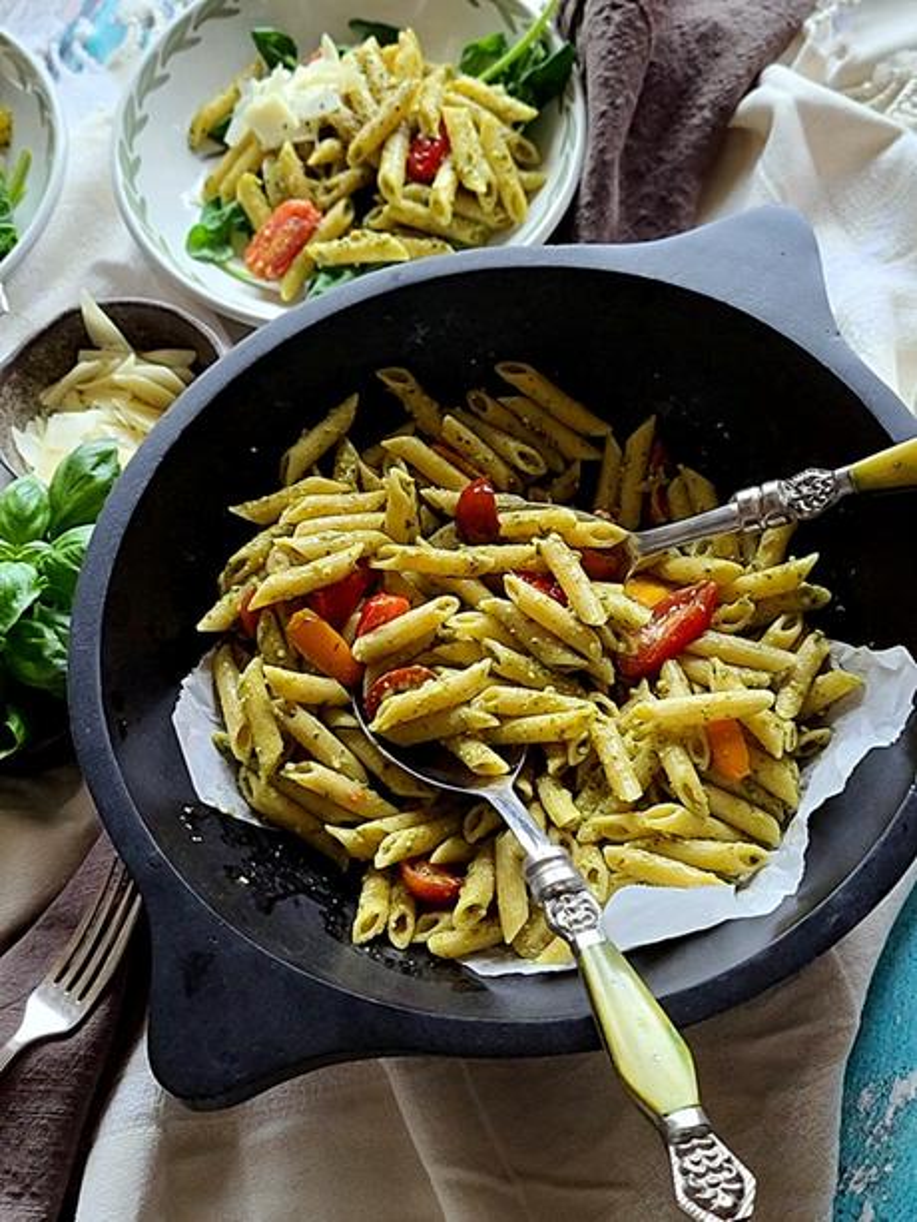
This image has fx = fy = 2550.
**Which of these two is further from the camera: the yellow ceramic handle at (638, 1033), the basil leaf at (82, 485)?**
basil leaf

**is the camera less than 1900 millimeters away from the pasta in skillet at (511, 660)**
yes

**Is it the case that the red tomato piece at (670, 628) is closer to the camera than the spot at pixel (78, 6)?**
yes

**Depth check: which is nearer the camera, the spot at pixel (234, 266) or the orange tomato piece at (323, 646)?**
orange tomato piece at (323, 646)

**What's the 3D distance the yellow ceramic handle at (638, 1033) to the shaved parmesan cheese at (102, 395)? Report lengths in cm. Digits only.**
40.4

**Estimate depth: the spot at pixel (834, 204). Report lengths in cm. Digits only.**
109.2

